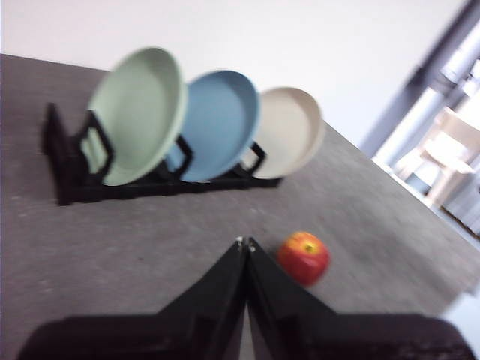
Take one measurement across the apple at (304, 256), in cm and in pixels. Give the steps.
Real size ~ 6.8 cm
Edge pixels: (285, 240), (323, 273)
Size in pixels = sqrt((323 - 285)**2 + (273 - 240)**2) = 50 px
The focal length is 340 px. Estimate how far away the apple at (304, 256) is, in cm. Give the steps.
Depth = focal length * real size / size in pixels = 340 * 6.8 / 50 = 46.2 cm
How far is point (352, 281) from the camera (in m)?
0.555
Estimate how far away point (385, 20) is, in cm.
116.2
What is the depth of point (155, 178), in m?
0.527
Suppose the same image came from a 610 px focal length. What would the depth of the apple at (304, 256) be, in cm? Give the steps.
Depth = focal length * real size / size in pixels = 610 * 6.8 / 50 = 83.0 cm
